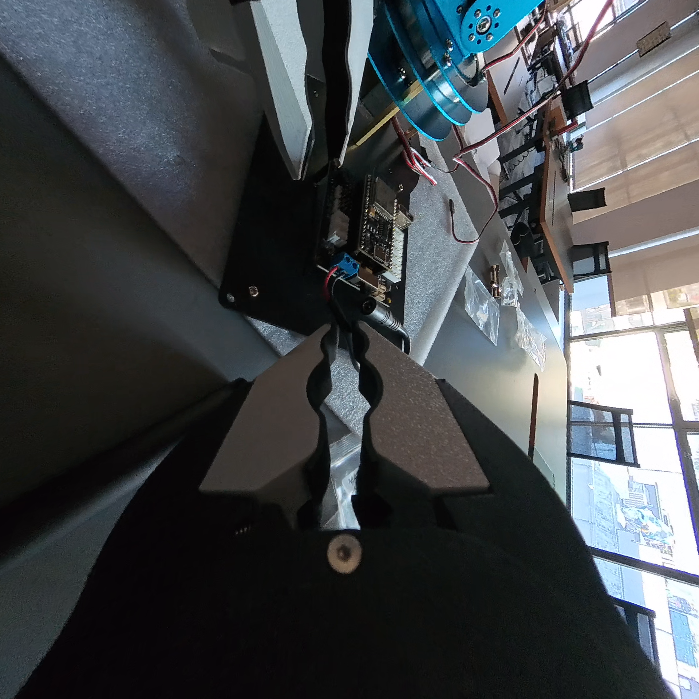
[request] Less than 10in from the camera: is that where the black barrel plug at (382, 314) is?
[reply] Yes.
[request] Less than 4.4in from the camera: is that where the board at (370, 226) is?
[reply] No.
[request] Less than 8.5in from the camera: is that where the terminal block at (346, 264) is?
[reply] Yes.
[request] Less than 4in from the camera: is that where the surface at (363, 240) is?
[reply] No.
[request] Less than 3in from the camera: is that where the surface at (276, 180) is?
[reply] No.
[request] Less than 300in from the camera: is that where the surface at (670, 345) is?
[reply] Yes.
